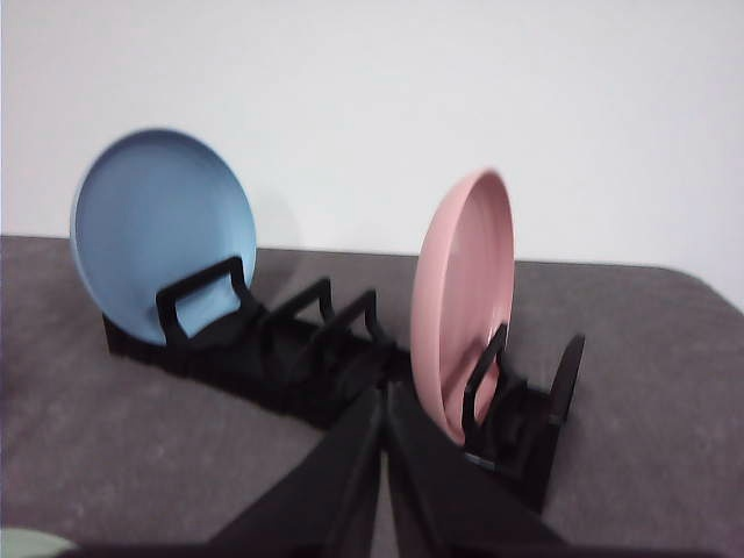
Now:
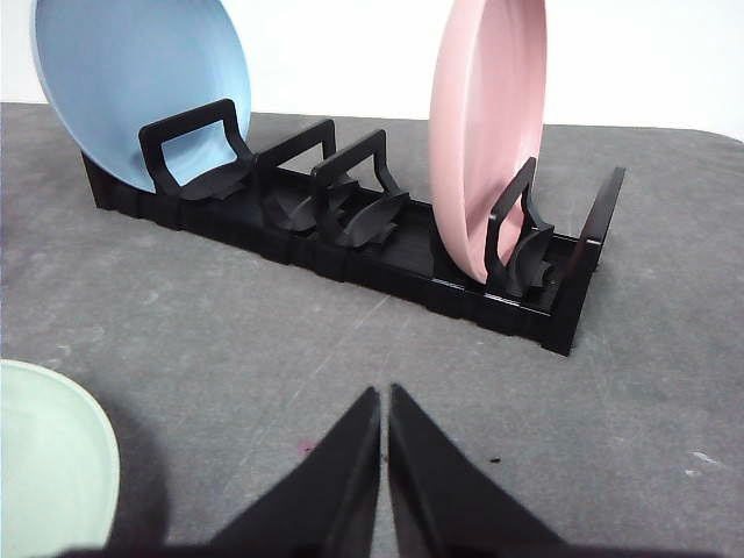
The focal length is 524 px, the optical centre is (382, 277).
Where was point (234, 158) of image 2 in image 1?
[238, 305]
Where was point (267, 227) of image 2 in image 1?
[267, 379]
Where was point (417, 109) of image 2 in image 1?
[407, 244]
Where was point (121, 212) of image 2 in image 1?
[132, 357]
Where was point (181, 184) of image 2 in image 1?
[190, 336]
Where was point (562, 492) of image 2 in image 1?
out of view
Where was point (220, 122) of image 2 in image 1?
[227, 274]
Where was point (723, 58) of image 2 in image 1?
[678, 207]
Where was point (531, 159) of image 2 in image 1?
[502, 326]
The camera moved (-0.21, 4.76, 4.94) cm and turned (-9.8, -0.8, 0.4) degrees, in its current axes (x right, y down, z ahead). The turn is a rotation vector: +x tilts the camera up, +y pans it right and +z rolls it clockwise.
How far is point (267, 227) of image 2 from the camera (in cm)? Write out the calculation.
Same point in image 1: (267, 379)
Lens distortion: small
Corrected for the turn = (267, 379) rotated by (9.8, 0.8, -0.4) degrees = (277, 289)
Parallax in y = 289 - 227 = 62 px
Pixels from centre = 289 - 277 = 12 px
Depth = (focal length * move down - pixels from centre * move ahead) / parallax = (524 * 4.76 - 12 * 4.94) / 62 = (2494.24 - 59.28) / 62 = 2434.96 / 62 = 39.3 cm
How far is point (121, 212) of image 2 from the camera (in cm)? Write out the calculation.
Same point in image 1: (132, 357)
Lens distortion: small
Corrected for the turn = (132, 357) rotated by (9.8, 0.8, -0.4) degrees = (144, 268)
Parallax in y = 268 - 212 = 56 px
Pixels from centre = 268 - 277 = -9 px
Depth = (focal length * move down - pixels from centre * move ahead) / parallax = (524 * 4.76 - (-9) * 4.94) / 56 = (2494.24 - (-44.46)) / 56 = 2538.7 / 56 = 45.3 cm
